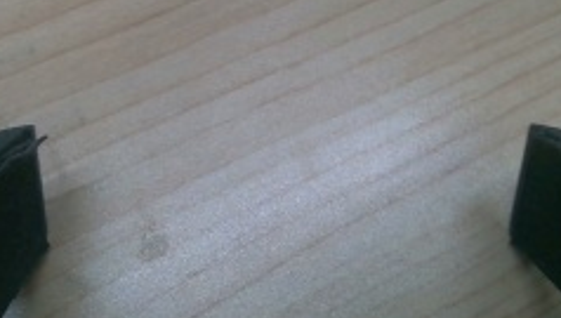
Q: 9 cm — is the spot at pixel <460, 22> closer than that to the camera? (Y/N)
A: N
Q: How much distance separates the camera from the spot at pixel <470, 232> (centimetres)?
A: Depth: 10.6 cm.
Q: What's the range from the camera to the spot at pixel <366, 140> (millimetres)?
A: About 112 mm.
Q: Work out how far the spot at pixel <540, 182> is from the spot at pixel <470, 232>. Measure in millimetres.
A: Best guess: 23 mm.
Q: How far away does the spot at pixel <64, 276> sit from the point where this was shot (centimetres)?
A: About 9.5 cm from the camera.
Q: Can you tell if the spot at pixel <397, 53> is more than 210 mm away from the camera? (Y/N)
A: N
